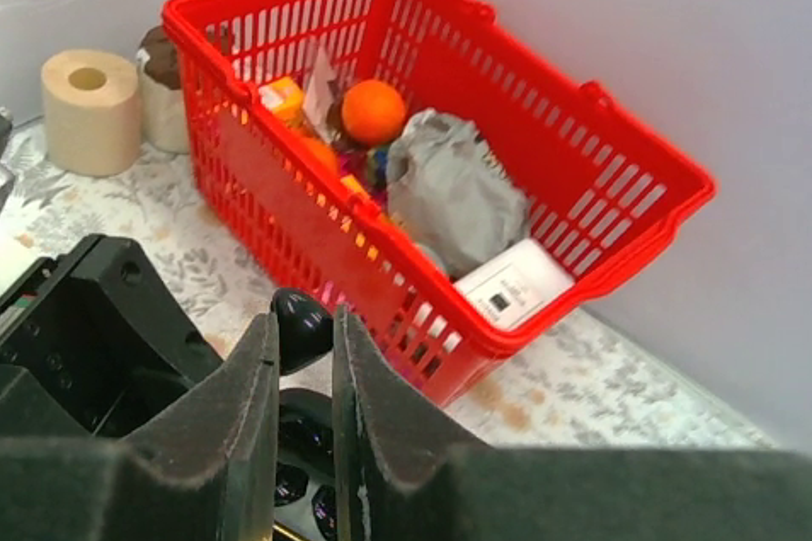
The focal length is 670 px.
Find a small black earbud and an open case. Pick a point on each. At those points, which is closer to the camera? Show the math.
Small black earbud: at (302, 320), depth: about 14.8 cm
Open case: at (317, 487), depth: about 20.4 cm
Depths: 14.8 < 20.4
Closer to the camera: small black earbud
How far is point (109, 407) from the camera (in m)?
0.22
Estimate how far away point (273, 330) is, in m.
0.13
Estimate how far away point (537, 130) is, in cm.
70.5
